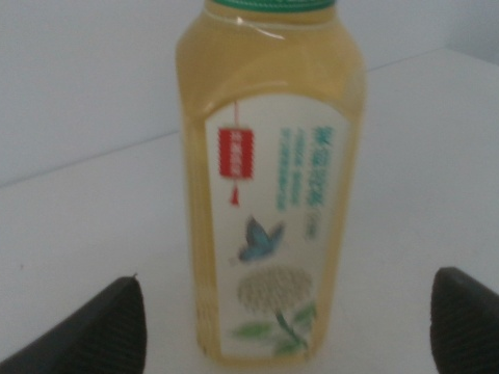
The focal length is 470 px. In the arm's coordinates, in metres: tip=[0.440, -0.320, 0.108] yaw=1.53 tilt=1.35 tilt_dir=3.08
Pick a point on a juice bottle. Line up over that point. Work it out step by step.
Juice bottle: at (271, 197)
Going straight down, the gripper lands: below the picture
Error right in the picture ~ -0.005 m
Error up in the picture ~ 0.041 m
Picture right, in the arm's axes = (cos(yaw), sin(yaw)) = (cos(1.53), sin(1.53)) = (0.041, 0.999)
Picture up, in the arm's axes = (-sin(yaw), cos(yaw)) = (-0.999, 0.041)
Move = error right * picture right + error up * picture up = -0.005 * (0.041, 0.999) + 0.041 * (-0.999, 0.041) = (-0.041, -0.003) m
Target = tip + move = (0.440, -0.320) + (-0.041, -0.003) = (0.399, -0.323) m
Length of the move = sqrt((-0.041)**2 + (-0.003)**2) = 0.041 m
Lined up before the move (within 0.02 m)? 0.041 >= 0.02, so no
